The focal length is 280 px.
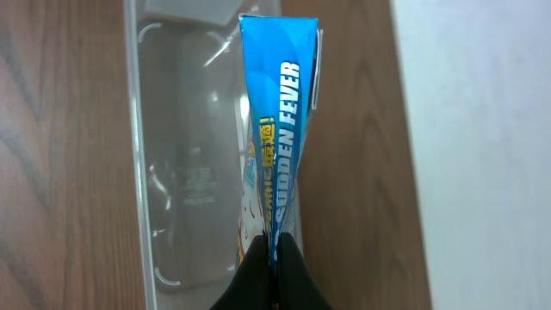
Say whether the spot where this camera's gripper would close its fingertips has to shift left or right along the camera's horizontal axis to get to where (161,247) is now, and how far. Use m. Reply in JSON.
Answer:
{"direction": "left", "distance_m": 0.116}

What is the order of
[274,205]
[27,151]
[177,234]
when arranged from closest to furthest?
[274,205] < [27,151] < [177,234]

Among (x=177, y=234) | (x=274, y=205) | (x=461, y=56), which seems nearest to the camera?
(x=274, y=205)

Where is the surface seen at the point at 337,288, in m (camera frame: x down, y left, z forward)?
(0.197, -0.094, 0.405)

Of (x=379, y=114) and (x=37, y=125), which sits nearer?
(x=37, y=125)

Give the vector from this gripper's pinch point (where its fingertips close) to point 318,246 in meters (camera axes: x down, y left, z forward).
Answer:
(0.096, -0.065, 0.298)

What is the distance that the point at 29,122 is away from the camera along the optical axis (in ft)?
0.801

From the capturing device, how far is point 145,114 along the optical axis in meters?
0.291

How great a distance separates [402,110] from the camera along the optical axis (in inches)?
20.03

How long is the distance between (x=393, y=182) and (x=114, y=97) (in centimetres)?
43.2

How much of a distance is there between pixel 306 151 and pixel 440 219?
27.0 cm

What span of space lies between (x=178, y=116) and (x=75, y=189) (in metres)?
0.120

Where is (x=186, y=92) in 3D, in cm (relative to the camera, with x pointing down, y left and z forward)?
(-6.9, 9.8, 31.5)

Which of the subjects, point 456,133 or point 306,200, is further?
point 456,133

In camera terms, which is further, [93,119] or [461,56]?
[461,56]

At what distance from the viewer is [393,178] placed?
19.00 inches

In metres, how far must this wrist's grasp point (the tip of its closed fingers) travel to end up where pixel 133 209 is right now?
0.233

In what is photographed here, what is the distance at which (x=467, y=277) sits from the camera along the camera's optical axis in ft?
1.457

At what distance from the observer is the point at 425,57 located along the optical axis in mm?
466

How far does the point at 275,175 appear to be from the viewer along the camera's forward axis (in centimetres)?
8.6

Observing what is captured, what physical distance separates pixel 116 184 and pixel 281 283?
0.863ft

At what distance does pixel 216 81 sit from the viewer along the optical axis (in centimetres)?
33.3

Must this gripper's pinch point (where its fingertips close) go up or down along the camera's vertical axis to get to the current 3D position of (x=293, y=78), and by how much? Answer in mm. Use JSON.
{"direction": "up", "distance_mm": 59}

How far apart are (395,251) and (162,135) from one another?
0.415 m

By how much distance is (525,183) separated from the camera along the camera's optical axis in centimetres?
36.3

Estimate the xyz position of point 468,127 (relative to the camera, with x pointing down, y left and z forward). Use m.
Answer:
(-0.039, -0.294, 0.416)

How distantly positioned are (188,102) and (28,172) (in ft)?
0.519
